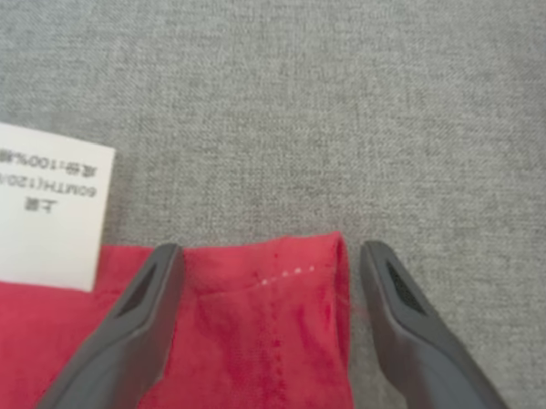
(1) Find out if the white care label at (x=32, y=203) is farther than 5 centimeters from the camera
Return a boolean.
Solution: True
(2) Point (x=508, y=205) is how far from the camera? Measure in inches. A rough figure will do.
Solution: I'd estimate 4 inches.
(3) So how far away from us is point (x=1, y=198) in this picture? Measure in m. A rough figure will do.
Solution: Somewhere near 0.10 meters.
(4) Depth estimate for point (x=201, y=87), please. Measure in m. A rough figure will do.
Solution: Around 0.12 meters.
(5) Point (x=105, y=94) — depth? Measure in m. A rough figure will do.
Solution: It's roughly 0.12 meters from the lens.
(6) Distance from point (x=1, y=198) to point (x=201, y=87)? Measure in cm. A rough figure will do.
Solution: It comes to 6 centimeters.
